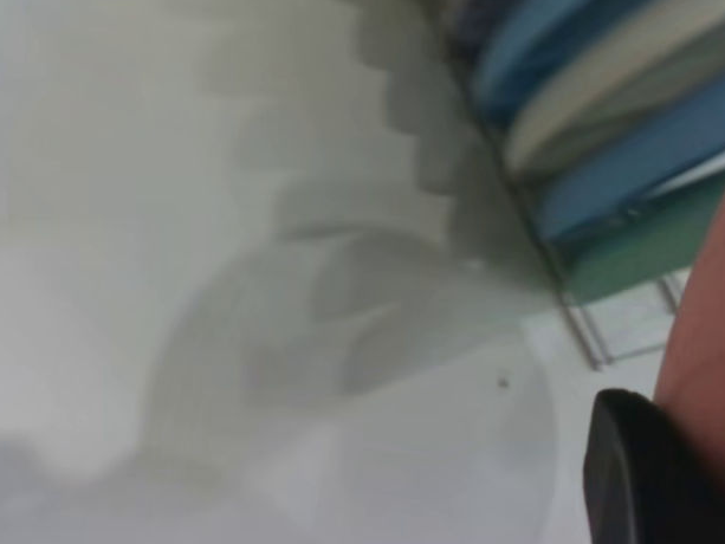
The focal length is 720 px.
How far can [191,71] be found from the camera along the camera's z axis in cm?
32.4

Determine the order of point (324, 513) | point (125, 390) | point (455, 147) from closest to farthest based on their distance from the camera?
point (125, 390)
point (324, 513)
point (455, 147)

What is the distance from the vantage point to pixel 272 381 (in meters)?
0.304

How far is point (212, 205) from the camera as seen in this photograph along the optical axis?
311 millimetres

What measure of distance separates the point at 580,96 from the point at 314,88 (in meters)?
0.131

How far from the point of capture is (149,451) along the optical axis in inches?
10.76

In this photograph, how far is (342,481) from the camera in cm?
30.8

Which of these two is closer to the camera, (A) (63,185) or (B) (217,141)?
(A) (63,185)

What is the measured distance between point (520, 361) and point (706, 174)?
0.449ft

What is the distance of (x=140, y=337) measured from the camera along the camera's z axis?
0.282 meters

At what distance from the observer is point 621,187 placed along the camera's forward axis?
27.8 centimetres

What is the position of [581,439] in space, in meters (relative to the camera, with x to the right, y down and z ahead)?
(0.114, 0.087, 0.376)

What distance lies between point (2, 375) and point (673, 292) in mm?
360

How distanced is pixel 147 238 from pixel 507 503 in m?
0.205

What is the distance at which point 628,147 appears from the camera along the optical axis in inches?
10.96

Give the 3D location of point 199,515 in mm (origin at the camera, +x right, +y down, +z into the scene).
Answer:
(-62, 92, 277)

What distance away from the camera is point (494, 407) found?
35.4cm

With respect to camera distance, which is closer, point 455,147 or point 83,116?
point 83,116

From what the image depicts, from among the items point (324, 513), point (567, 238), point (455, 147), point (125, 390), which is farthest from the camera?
point (455, 147)

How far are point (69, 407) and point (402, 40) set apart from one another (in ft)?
0.813

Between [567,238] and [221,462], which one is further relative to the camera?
[567,238]

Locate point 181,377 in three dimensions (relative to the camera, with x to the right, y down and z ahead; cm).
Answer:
(-7.1, 4.2, 28.6)

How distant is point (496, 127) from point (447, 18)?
0.195ft
